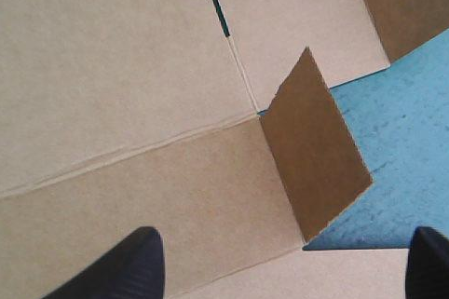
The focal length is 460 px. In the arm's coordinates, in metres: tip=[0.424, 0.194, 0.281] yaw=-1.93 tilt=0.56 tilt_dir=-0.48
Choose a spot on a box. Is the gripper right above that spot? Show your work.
Box: pixel (123, 123)
Spot straight below the gripper: (255, 241)
Error right in the image ≈ -0.095 m
Error up in the image ≈ 0.079 m
Image right, in the arm's axes = (cos(yaw), sin(yaw)) = (cos(-1.93), sin(-1.93)) = (-0.352, -0.936)
Image up, in the arm's axes = (-sin(yaw), cos(yaw)) = (0.936, -0.352)
Move = error right × image right + error up × image up = -0.095 × (-0.352, -0.936) + 0.079 × (0.936, -0.352) = (0.107, 0.061) m
New position = tip + move = (0.424, 0.194) + (0.107, 0.061) = (0.531, 0.255) m
Length of the move = √(0.107² + 0.061²) = 0.123 m
Lined up (within 0.02 m)? 0.123 ≥ 0.02, so no
